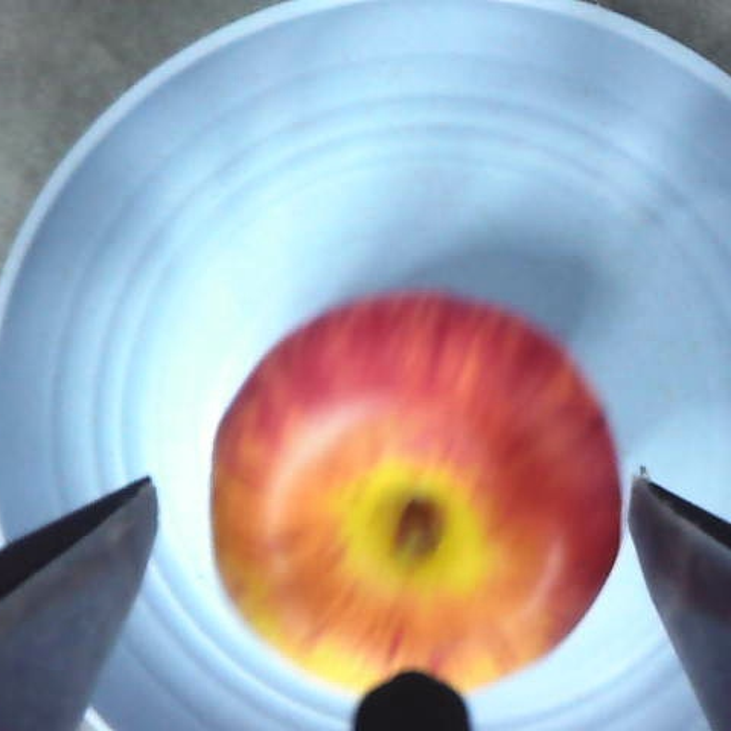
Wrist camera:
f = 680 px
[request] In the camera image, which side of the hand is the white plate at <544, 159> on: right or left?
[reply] right
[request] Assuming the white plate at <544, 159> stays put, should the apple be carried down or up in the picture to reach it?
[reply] up
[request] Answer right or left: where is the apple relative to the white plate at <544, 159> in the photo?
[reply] left
